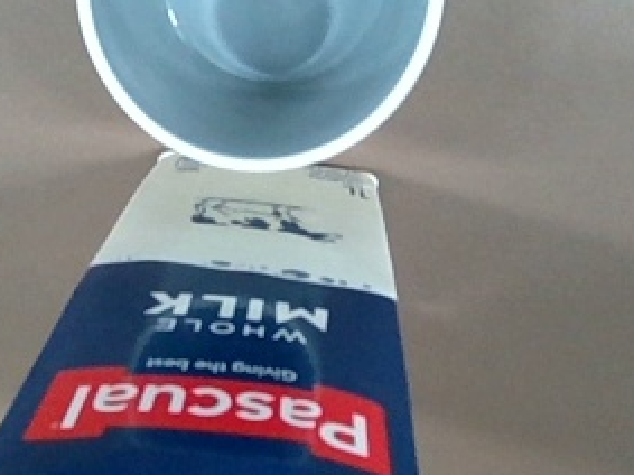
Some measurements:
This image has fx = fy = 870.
### Along the viewing direction, how far away is point <469, 469>? Round it.
roughly 0.34 m

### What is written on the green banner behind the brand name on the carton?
The banner behind the brand name is red rather than green, and it reads "Pascual".

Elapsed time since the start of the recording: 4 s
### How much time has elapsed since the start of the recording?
4 seconds

### how far point <469, 469> from the dark blue milk carton seen at <220, 377>
Round it.
roughly 0.23 m

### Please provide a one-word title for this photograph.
Dairy

### When you look at this picture and think about how far things are from the camera, which would you say is nearer, point <370, 72> or point <113, 393>?
point <113, 393>

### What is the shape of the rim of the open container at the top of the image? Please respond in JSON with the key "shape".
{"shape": "circular"}

